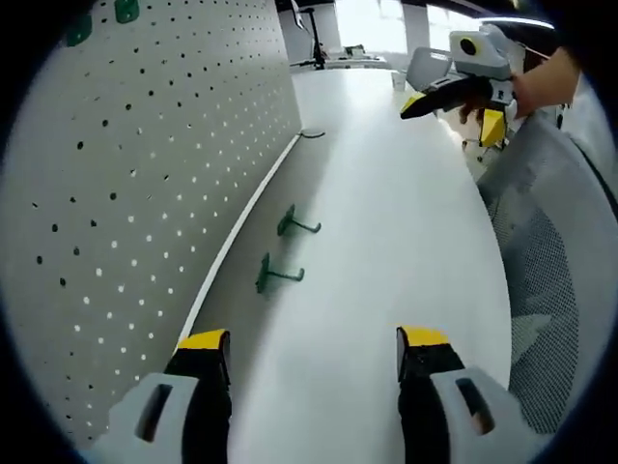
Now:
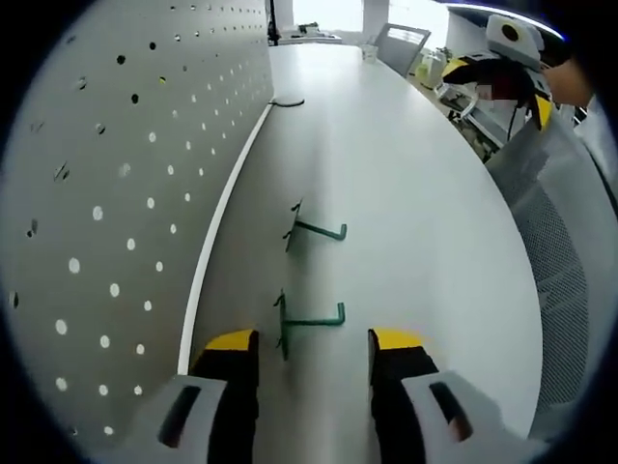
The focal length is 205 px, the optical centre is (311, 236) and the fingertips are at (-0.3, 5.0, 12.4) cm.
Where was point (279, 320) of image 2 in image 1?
[261, 270]
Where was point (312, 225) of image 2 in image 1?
[299, 222]
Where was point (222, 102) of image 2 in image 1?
[238, 134]
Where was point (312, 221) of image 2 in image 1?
[300, 220]
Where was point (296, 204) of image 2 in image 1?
[291, 206]
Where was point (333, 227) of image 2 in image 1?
[313, 224]
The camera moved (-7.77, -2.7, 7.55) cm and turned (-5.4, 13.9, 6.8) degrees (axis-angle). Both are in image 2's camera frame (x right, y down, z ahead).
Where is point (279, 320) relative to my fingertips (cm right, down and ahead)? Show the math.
In image 1: (261, 270)
Lens distortion: small
Without the rotation = (261, 270) rotated by (5.4, -13.9, -6.8) degrees = (209, 262)
Disparity in x = 209 - 279 = -70 px
Pixels from centre = 209 - 311 = -102 px
Depth = (focal length × move right - pixels from centre × move ahead) / disparity = (205 × (-7.77) - (-102) × 7.55) / (-70) = (-1592.85 - (-770.1)) / (-70) = -822.75 / (-70) = 11.8 cm
Right of the camera ≈ -1.9 cm
Down from the camera ≈ 5.2 cm
From the fingertips = (right, down, depth) - fingertips = (-1.9, 5.2, 11.8) - (-0.3, 5.0, 12.4) = (-1.6, 0.2, -0.6) cm
Between the fingers? yes
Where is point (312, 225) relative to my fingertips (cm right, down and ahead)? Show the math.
In image 1: (299, 222)
Lens distortion: small
Without the rotation = (299, 222) rotated by (5.4, -13.9, -6.8) degrees = (244, 206)
Disparity in x = 244 - 312 = -68 px
Pixels from centre = 244 - 311 = -67 px
Depth = (focal length × move right - pixels from centre × move ahead) / disparity = (205 × (-7.77) - (-67) × 7.55) / (-68) = (-1592.85 - (-505.85)) / (-68) = -1087 / (-68) = 16.0 cm
Right of the camera = (x - centre x) × depth / focal length = (312 - 311) × 16.0 / 205 = 0.1 cm
Down from the camera = (y - centre y) × depth / focal length = (225 - 236) × 16.0 / 205 = -0.9 cm
From the fingertips = (right, down, depth) - fingertips = (0.1, -0.9, 16.0) - (-0.3, 5.0, 12.4) = (0.4, -5.9, 3.6) cm
Between the fingers? no
